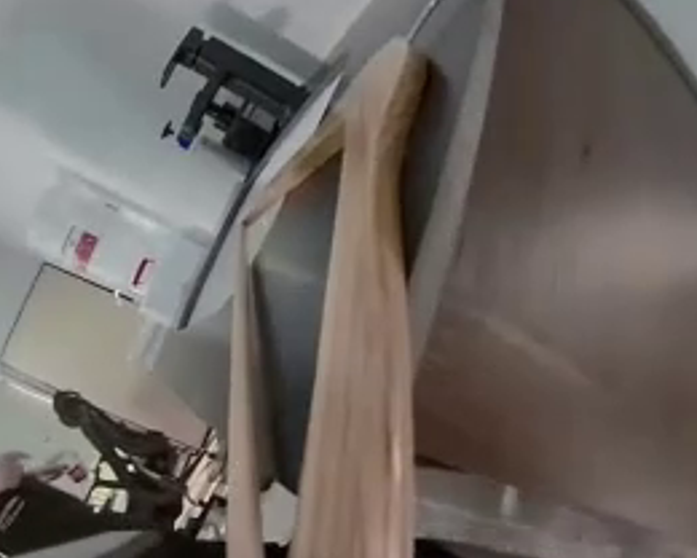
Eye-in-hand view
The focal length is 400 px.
Q1. I need to know which is nearer the camera, the point at (280,4) or the point at (14,49).
A1. point at (280,4)

Q2. I need to know which is nearer the camera, the point at (135,232) or the point at (84,28).
A2. point at (84,28)

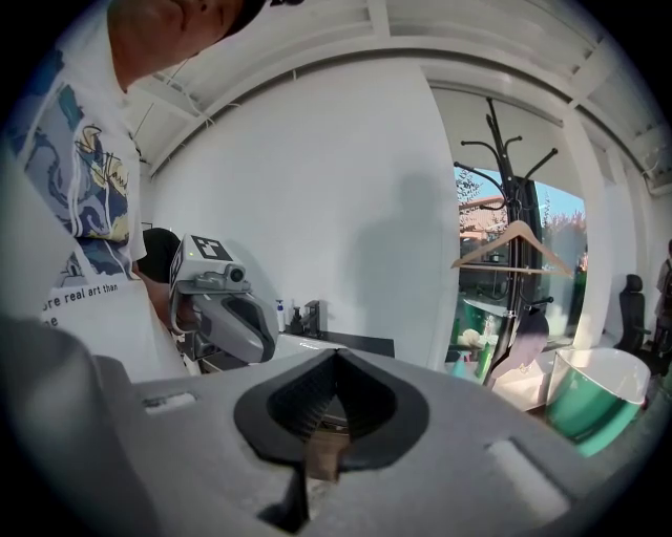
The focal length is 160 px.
Q3. I need to know which is nearer the camera, the point at (197,202) or the point at (439,158).
A3. point at (439,158)

Q4. I need to know which is nearer the camera, the point at (420,352) or the point at (454,347).
A4. point at (420,352)

